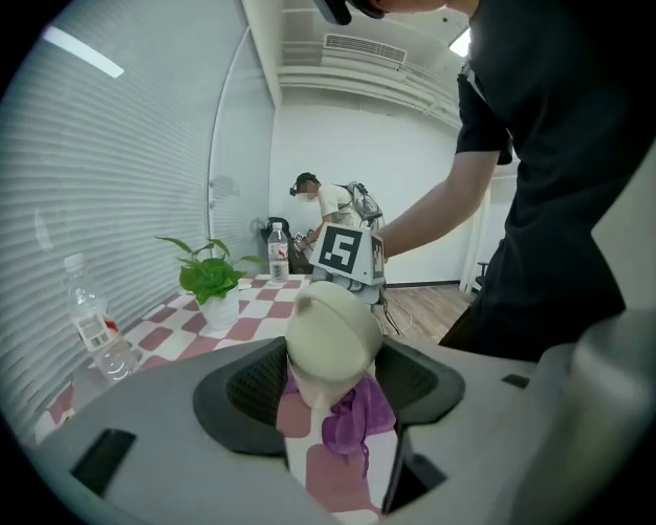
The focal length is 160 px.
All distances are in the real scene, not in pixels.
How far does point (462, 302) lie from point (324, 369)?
2903 millimetres

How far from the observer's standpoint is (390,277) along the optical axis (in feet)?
7.832

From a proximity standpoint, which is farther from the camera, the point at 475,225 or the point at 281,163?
the point at 475,225

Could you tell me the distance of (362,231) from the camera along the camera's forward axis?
179 mm

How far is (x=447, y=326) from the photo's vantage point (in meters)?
1.516

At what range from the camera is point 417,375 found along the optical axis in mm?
60

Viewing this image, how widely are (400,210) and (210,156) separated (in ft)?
7.190

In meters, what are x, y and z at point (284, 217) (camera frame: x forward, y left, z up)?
(1.781, 0.511, 0.529)

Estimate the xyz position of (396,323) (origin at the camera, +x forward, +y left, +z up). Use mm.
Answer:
(1630, -768, -688)

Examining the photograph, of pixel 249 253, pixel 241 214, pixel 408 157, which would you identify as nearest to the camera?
pixel 241 214

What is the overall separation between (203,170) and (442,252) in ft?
10.310

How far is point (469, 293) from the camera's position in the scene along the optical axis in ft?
7.394

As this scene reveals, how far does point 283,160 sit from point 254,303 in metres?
1.807

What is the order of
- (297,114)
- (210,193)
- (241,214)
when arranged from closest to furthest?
(210,193) → (241,214) → (297,114)

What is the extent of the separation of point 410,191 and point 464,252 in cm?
166.6

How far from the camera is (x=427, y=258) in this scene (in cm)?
236.7

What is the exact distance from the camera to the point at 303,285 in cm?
59.5

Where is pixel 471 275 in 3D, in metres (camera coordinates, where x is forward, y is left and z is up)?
(2.222, -2.536, -0.235)

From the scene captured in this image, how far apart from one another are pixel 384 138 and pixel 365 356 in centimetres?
256.5

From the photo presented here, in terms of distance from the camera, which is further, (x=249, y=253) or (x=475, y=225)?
(x=475, y=225)

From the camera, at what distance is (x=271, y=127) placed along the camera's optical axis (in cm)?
145.0

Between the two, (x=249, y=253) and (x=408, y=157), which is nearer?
(x=249, y=253)

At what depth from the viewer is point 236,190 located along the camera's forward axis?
91.3 cm
